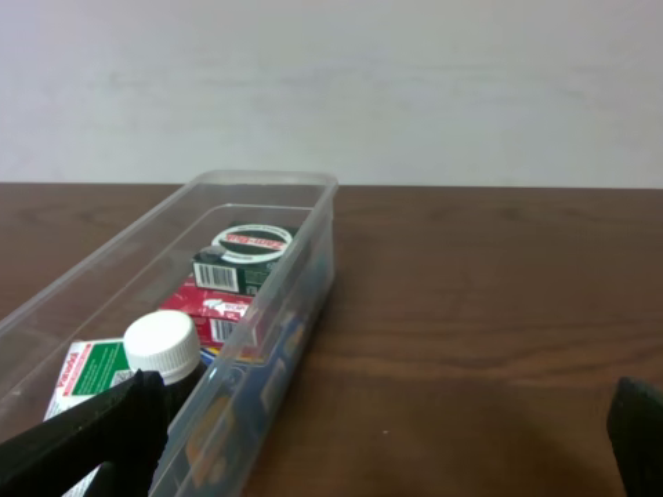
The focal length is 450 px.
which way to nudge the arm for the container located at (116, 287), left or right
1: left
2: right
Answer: 1: left
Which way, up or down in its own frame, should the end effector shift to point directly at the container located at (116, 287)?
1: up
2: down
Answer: 2: down
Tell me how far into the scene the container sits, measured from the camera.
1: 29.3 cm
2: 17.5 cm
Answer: 1: 29.3 cm
